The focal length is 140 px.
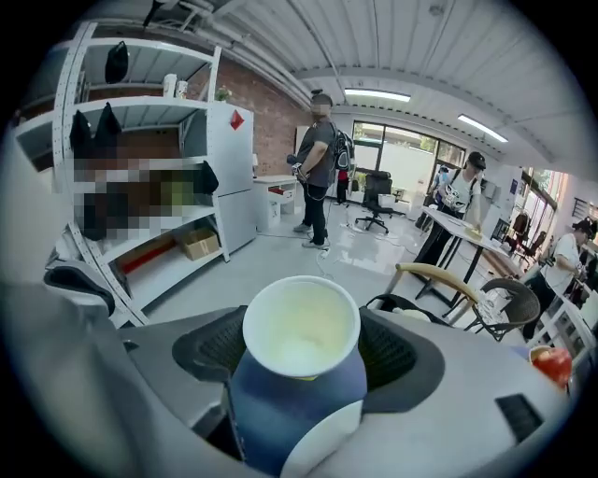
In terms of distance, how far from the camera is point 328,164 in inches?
47.24

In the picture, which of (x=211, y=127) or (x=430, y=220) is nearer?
(x=211, y=127)

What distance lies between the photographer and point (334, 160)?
1.231 metres

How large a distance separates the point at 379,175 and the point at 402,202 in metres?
1.745

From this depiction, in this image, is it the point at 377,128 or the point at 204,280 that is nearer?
the point at 204,280

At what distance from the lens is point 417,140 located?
286.3 cm

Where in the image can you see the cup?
(300, 327)

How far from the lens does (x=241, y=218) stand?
59.43 inches

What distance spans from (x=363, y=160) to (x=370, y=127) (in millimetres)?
1034

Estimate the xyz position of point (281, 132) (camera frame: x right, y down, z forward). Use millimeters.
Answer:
(-411, -2222, 2449)

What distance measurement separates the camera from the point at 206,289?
42.45 inches

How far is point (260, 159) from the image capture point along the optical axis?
86.54 inches

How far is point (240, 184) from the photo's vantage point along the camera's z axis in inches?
52.64

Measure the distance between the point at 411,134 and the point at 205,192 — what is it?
16.765ft

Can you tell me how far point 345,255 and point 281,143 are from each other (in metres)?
2.552

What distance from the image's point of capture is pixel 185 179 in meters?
0.974

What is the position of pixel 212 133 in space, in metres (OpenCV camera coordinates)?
(-0.703, -0.843, 0.843)
